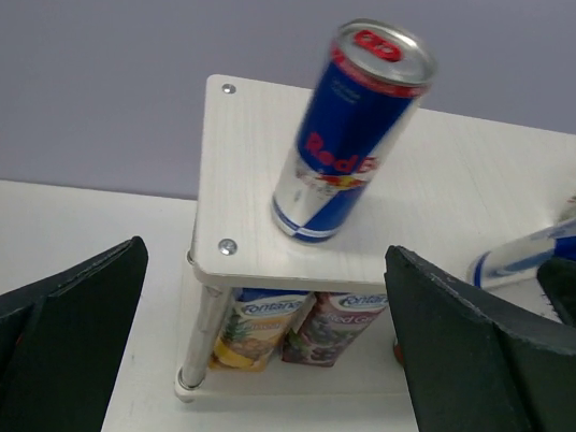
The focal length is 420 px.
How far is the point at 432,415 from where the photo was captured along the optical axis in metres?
0.106

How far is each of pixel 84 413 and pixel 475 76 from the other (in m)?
0.597

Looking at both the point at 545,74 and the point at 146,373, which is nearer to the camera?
the point at 146,373

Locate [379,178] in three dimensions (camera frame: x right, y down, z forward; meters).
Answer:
(0.075, -0.030, 0.342)

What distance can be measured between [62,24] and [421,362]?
514mm

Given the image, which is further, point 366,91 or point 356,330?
point 356,330

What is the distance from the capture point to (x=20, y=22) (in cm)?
44.9

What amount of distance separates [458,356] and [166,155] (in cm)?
59.5

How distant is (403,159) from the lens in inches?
14.34

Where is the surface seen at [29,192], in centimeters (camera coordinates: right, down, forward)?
(-39.7, -3.6, 63.4)

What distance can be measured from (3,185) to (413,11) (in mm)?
631

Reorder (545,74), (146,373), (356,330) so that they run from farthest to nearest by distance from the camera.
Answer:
(545,74)
(146,373)
(356,330)

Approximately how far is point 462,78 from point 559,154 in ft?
0.593

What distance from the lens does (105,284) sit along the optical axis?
0.384 feet

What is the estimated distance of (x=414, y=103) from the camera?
0.650 feet

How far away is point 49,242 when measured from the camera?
1.960 feet

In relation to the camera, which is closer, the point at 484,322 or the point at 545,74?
the point at 484,322

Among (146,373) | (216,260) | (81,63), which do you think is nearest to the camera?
(216,260)

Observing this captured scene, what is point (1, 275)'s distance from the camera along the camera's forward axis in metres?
0.553

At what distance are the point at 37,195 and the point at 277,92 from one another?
1.531 feet

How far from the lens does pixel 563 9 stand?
0.491 metres

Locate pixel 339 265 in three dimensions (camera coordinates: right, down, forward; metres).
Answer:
(0.034, 0.033, 0.281)

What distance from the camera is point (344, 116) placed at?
202mm
